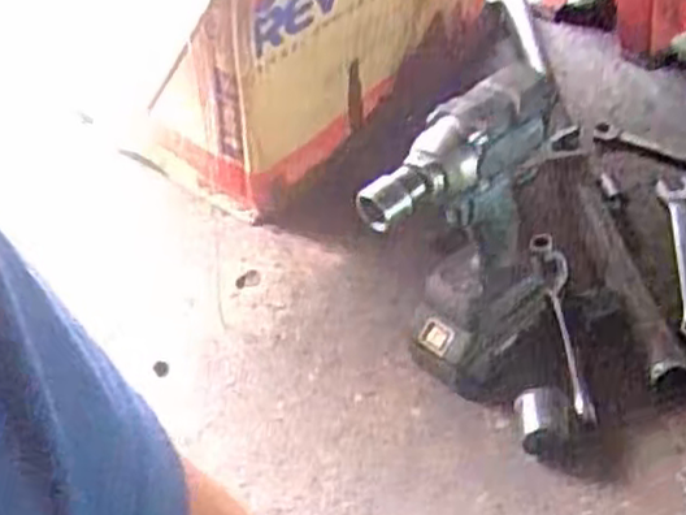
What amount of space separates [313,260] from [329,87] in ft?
0.644

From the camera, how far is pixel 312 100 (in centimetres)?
108.4

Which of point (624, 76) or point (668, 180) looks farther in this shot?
point (624, 76)

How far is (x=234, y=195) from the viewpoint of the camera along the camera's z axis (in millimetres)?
1049

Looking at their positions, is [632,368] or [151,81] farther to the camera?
[151,81]

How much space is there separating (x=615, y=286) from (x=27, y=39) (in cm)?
68.0

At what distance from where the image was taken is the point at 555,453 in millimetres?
782

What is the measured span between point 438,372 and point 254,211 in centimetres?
29.6

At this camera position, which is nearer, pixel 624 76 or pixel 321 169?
pixel 321 169

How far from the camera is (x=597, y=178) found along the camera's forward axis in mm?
1036

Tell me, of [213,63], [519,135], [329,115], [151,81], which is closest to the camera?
[519,135]

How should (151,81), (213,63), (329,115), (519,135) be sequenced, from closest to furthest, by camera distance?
(519,135)
(213,63)
(151,81)
(329,115)

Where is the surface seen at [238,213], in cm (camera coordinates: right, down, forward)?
(-11.3, -4.7, 106.3)

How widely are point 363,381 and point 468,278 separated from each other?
139mm

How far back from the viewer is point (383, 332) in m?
0.923

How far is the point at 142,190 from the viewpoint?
3.730ft

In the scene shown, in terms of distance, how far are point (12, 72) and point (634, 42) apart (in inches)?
30.12

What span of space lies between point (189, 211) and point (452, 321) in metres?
0.393

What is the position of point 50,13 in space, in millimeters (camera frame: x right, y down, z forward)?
(-303, -252, 1020)

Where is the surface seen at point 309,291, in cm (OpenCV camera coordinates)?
(-3.4, 3.5, 99.5)

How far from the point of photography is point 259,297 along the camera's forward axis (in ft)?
3.197

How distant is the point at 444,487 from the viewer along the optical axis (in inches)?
30.99

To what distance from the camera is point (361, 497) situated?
31.00 inches
